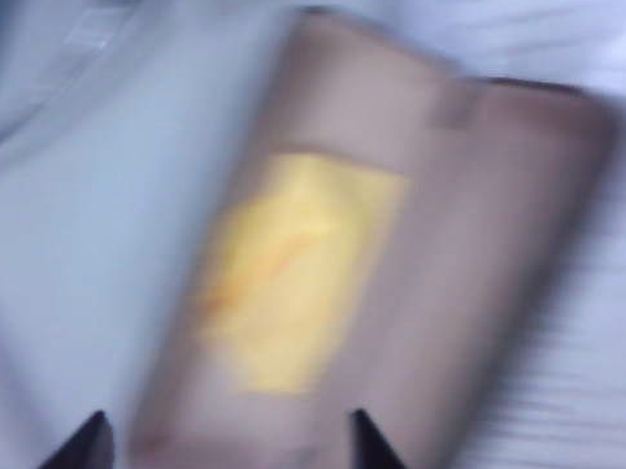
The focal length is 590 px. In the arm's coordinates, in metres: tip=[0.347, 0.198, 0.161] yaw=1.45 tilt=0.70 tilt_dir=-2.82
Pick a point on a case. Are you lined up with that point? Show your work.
Case: pixel (383, 257)
Where the gripper would land if it went straight down: (382, 321)
Error right in the image ~ 0.000 m
Error up in the image ~ 0.022 m
Image right, in the arm's axes = (cos(yaw), sin(yaw)) = (cos(1.45), sin(1.45)) = (0.121, 0.993)
Image up, in the arm's axes = (-sin(yaw), cos(yaw)) = (-0.993, 0.121)
Move = error right * image right + error up * image up = 0.000 * (0.121, 0.993) + 0.022 * (-0.993, 0.121) = (-0.022, 0.003) m
Target = tip + move = (0.347, 0.198) + (-0.022, 0.003) = (0.325, 0.201) m
Length of the move = sqrt((-0.022)**2 + 0.003**2) = 0.022 m
Lined up (within 0.02 m)? 0.022 >= 0.02, so no
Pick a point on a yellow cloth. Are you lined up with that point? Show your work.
Yellow cloth: pixel (292, 272)
Where the gripper would land if it went straight down: (382, 321)
Error right in the image ~ -0.031 m
Error up in the image ~ 0.016 m
Image right, in the arm's axes = (cos(yaw), sin(yaw)) = (cos(1.45), sin(1.45)) = (0.121, 0.993)
Image up, in the arm's axes = (-sin(yaw), cos(yaw)) = (-0.993, 0.121)
Move = error right * image right + error up * image up = -0.031 * (0.121, 0.993) + 0.016 * (-0.993, 0.121) = (-0.020, -0.029) m
Target = tip + move = (0.347, 0.198) + (-0.020, -0.029) = (0.327, 0.169) m
Length of the move = sqrt((-0.020)**2 + (-0.029)**2) = 0.035 m
Lined up (within 0.02 m)? 0.035 >= 0.02, so no
